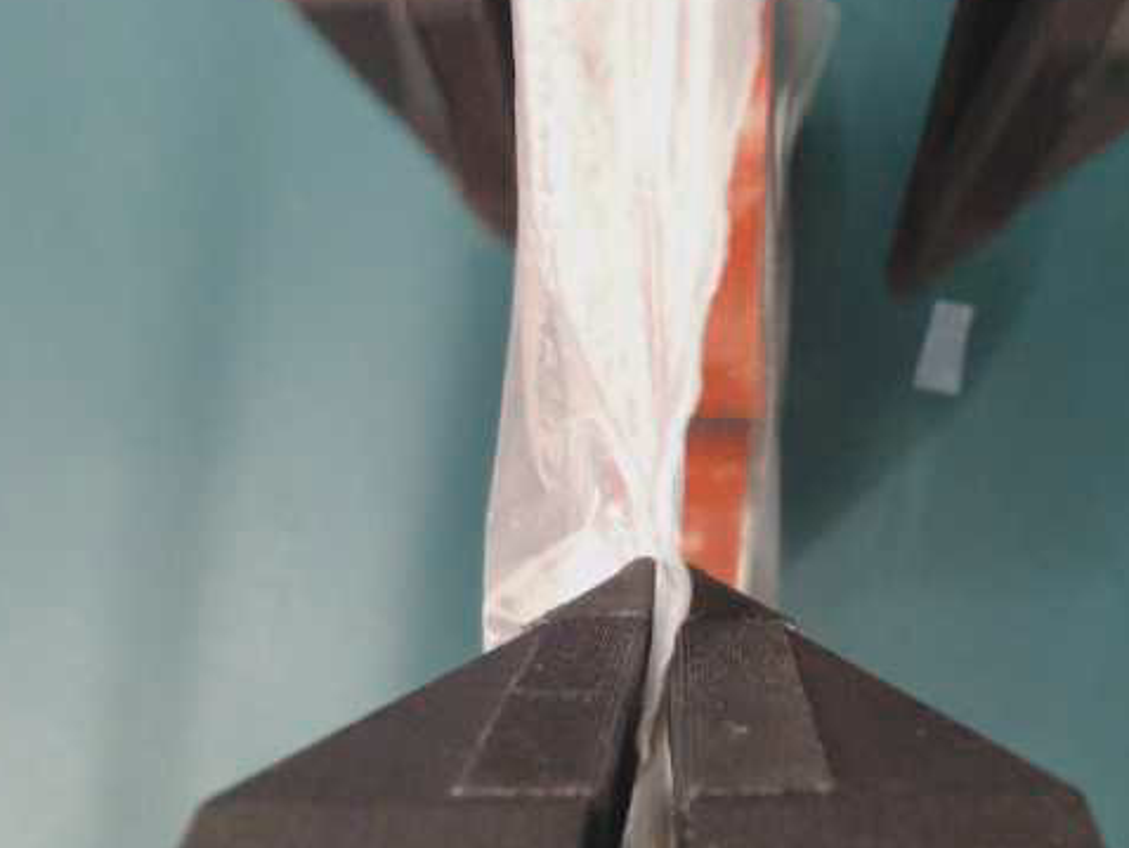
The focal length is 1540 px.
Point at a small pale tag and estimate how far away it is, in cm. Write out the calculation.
Location: (943, 346)
Edge pixels: (936, 395), (951, 300)
Size in pixels = √((951 − 936)² + (395 − 300)²) = 96 px
Physical size ≈ 1.9 cm
Depth = focal length × physical size / size in pixels = 1540 × 1.9 / 96 = 30.5 cm
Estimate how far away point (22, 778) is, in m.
0.347
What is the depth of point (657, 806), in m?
0.127
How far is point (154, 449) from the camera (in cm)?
32.2
